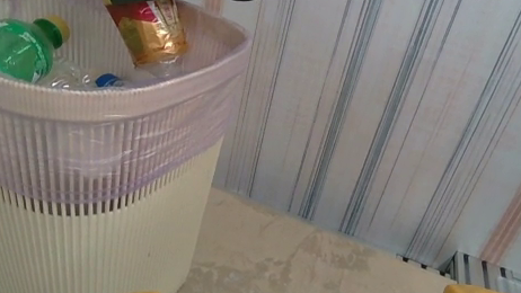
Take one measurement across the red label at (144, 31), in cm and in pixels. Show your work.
Real size ≈ 5.8 cm
Edges: (123, 39), (181, 20)
Size in pixels = √((181 - 123)² + (39 - 20)²) = 61 px
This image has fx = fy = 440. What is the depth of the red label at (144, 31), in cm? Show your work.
Distance from the camera = focal length · real size / size in pixels = 440 · 5.8 / 61 = 41.8 cm
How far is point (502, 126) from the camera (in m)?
0.61
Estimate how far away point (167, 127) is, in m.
0.31
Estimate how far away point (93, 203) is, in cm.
30.8
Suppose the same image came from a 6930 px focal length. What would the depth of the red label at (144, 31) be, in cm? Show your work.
Distance from the camera = focal length · real size / size in pixels = 6930 · 5.8 / 61 = 658.9 cm
